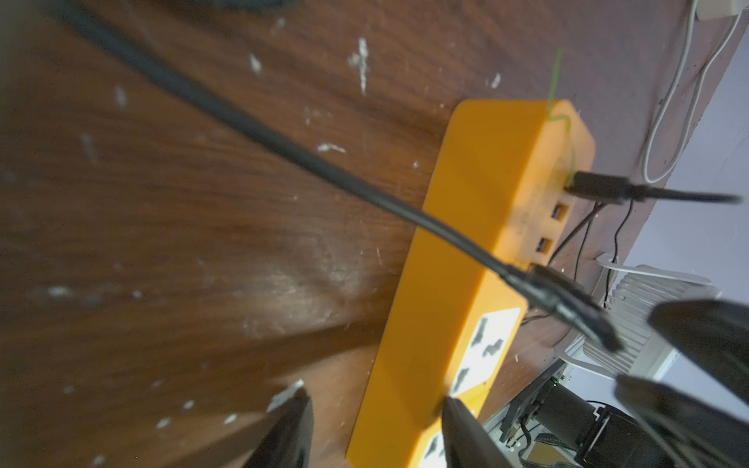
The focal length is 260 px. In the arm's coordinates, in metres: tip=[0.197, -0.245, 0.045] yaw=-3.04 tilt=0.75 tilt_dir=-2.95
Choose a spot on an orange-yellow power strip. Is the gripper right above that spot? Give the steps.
Orange-yellow power strip: pixel (513, 151)
Going straight down, the gripper lands at: (351, 375)
Offset right in the image ≈ 0.037 m
Offset up in the image ≈ 0.079 m
Image right, in the arm's axes = (cos(yaw), sin(yaw)) = (cos(-3.04), sin(-3.04)) = (-0.995, -0.101)
Image up, in the arm's axes = (-sin(yaw), cos(yaw)) = (0.101, -0.995)
Move = offset right · image right + offset up · image up = 0.037 · (-0.995, -0.101) + 0.079 · (0.101, -0.995) = (-0.029, -0.082) m
Target = tip + move = (0.197, -0.245) + (-0.029, -0.082) = (0.168, -0.327) m
Length of the move = √((-0.029)² + (-0.082)²) = 0.087 m
Lined up (within 0.02 m)? 0.087 ≥ 0.02, so no
